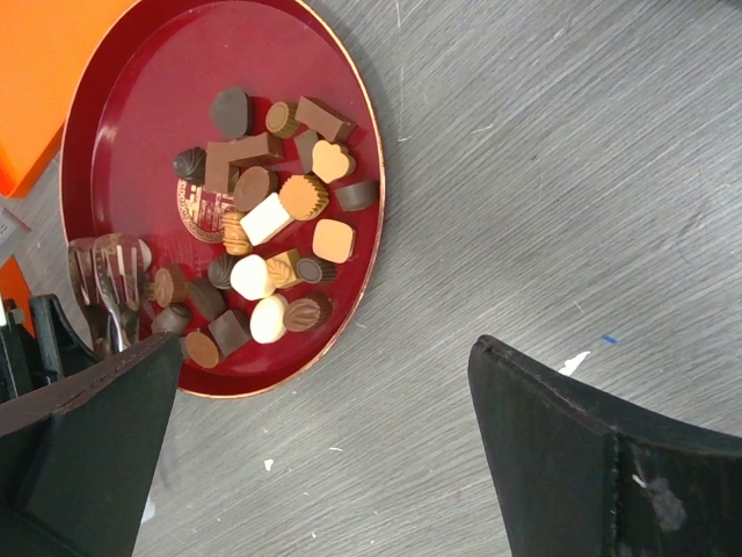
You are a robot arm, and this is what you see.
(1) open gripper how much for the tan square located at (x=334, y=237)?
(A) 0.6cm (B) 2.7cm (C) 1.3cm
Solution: B
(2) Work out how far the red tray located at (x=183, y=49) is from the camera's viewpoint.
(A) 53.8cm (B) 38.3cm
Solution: B
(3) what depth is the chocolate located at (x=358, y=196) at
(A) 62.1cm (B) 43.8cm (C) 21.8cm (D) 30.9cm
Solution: D
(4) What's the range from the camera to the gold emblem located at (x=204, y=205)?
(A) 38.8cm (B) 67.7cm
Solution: A
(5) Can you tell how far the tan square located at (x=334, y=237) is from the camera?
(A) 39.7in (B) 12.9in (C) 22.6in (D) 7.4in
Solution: B
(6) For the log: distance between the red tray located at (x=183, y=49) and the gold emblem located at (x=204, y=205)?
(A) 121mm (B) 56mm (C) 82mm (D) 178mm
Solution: A
